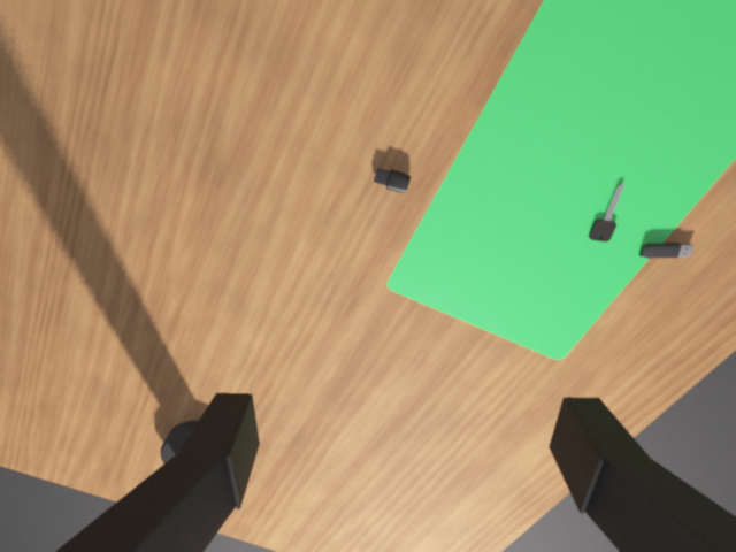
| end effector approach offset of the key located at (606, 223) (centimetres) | 28.0 |
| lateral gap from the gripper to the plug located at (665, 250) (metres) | right by 0.264 |
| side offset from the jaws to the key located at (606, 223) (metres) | right by 0.206 |
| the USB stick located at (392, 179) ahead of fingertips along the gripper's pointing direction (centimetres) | 27.3 |
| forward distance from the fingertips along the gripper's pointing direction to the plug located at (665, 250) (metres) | 0.276 |
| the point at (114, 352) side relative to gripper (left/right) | left |
